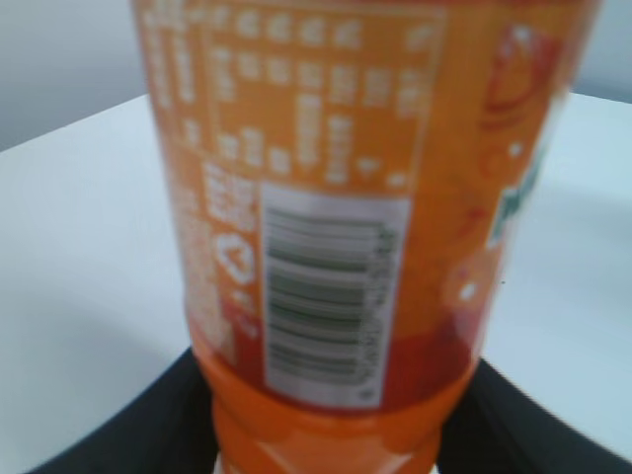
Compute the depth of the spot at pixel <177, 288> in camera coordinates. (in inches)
roughly 10.3 in
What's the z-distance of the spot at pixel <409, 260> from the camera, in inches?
roughly 2.1 in
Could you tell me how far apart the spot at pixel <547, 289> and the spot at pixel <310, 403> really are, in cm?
roughly 23.2 cm
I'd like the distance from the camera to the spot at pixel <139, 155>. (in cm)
roughly 37.4 cm
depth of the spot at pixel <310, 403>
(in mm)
roughly 65 mm
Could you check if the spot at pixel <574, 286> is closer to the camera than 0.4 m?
yes
